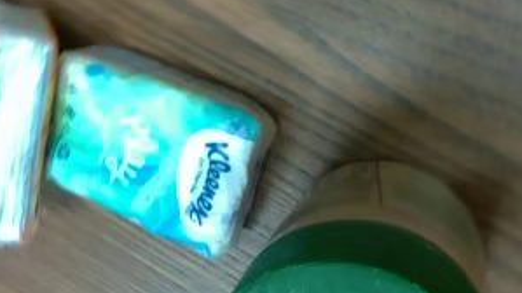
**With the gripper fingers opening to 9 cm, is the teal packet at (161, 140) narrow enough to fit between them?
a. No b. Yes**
b

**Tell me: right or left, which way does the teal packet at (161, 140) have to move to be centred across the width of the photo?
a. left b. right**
b

